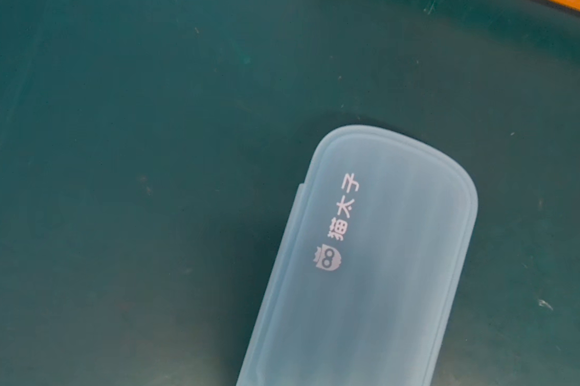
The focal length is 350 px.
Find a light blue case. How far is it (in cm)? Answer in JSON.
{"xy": [357, 318], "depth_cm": 15.4}
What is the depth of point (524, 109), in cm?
16.5
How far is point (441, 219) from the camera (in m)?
0.158
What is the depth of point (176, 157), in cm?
15.1
